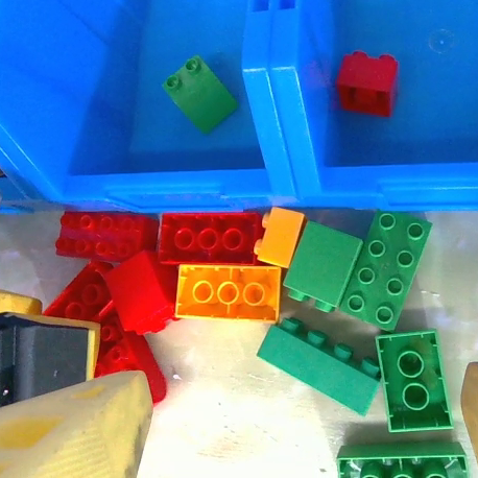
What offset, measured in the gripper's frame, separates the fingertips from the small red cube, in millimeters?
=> 37mm to the right, 51mm up and 173mm forward
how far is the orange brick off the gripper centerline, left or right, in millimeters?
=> 43mm to the left
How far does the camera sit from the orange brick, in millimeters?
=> 240mm
